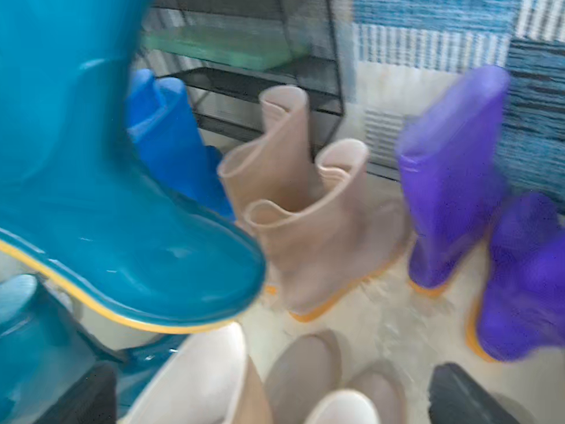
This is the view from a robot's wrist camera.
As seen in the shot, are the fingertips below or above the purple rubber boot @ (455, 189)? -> Below.
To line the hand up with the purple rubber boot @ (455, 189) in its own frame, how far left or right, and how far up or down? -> 195 mm right, 119 mm down.
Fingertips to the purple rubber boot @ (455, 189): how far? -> ~386 mm.
